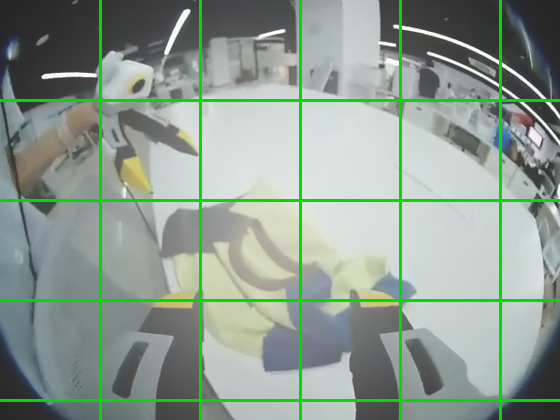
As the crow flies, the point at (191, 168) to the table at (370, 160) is 48 cm.
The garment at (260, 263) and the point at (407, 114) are 244 cm apart.
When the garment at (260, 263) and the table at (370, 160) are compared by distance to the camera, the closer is the garment.
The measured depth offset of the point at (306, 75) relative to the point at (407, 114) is 95 cm.
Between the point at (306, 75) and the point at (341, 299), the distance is 345 cm.
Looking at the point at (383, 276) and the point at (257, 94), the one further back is the point at (257, 94).
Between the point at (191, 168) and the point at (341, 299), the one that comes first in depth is the point at (341, 299).
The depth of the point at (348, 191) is 38 cm.
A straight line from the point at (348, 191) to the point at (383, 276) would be 21 cm long.
